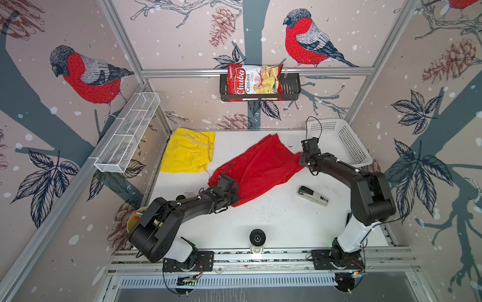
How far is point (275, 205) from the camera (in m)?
0.901
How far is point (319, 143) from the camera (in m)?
1.180
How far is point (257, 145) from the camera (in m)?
1.127
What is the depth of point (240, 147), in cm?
114.7
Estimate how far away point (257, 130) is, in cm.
131.1
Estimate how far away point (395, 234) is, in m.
0.851
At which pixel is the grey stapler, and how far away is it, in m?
(303, 192), 0.902 m
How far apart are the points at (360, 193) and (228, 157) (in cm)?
73.5
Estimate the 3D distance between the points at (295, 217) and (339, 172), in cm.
37.5
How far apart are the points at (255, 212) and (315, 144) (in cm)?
42.5
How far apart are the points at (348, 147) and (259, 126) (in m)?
0.577
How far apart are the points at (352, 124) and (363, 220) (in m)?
0.875
